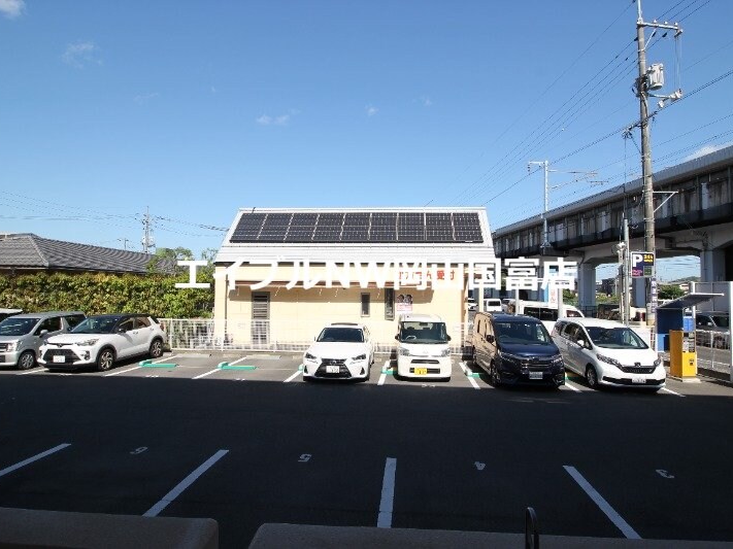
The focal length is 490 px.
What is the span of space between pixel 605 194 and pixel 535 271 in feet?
54.3

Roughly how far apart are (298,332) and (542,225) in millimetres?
39289

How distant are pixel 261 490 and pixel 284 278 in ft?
45.1

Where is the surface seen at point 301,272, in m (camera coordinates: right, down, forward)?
(-2.46, -0.08, 18.75)

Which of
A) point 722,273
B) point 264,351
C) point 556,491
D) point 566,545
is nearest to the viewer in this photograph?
point 566,545

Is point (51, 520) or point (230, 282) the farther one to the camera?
point (230, 282)

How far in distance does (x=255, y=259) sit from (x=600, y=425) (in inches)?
563

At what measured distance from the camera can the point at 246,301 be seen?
760 inches

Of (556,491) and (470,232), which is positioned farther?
(470,232)

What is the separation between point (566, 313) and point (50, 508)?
2255 centimetres

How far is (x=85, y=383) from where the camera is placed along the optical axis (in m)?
12.4

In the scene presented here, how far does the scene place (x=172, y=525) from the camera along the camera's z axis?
2.82 meters

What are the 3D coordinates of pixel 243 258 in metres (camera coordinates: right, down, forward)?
(-4.84, -0.65, 19.60)

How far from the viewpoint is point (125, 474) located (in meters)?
5.91

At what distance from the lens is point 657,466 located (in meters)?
6.37

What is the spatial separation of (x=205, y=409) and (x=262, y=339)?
28.7 ft

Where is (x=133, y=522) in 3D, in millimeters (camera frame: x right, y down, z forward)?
(-1356, 1448, 2911)

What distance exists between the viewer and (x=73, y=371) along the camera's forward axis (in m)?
14.2

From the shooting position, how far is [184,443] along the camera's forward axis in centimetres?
721

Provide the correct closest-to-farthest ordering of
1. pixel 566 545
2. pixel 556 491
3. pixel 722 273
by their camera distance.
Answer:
pixel 566 545 → pixel 556 491 → pixel 722 273

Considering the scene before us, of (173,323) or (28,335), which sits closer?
(28,335)

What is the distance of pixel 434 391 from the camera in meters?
11.6

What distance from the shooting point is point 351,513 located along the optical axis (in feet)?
15.8
